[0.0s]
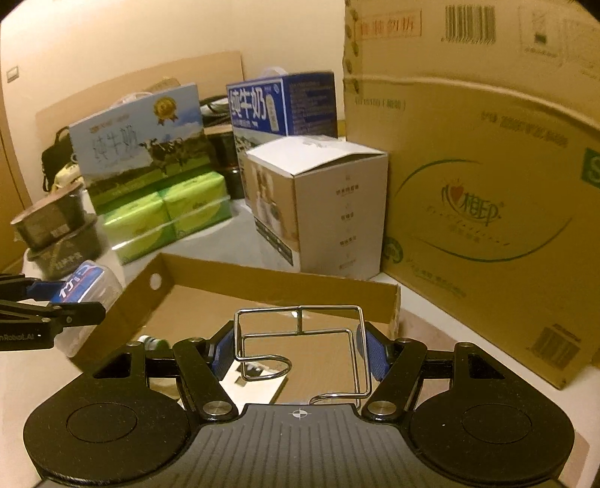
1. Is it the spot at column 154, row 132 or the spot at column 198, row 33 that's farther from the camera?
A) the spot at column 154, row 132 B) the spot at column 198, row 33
B
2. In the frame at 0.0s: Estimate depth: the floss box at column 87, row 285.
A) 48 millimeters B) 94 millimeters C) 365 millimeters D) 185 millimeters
D
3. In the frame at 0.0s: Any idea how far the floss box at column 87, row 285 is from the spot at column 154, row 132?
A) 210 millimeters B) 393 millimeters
B
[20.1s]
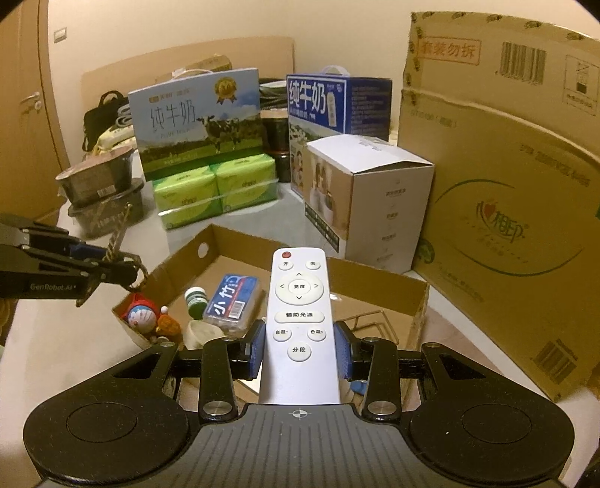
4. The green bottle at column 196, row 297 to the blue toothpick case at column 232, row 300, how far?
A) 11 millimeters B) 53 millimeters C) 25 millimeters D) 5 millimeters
B
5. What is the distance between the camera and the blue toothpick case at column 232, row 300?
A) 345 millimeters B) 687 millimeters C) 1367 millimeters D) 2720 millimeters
A
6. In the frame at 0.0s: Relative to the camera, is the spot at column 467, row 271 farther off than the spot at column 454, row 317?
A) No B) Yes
A
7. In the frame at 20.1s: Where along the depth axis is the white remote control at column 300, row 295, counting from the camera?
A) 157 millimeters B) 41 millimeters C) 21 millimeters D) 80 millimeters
A
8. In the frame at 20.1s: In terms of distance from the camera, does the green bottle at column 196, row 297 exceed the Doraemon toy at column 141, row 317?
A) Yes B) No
A
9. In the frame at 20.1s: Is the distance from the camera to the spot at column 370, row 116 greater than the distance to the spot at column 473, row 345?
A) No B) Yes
B
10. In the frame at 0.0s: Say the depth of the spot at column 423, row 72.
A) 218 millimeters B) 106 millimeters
A
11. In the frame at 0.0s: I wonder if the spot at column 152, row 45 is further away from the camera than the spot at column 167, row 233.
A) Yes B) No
A
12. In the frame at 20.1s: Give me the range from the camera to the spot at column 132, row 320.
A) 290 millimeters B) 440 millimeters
A
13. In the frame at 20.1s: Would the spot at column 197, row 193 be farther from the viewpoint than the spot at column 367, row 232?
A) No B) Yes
B
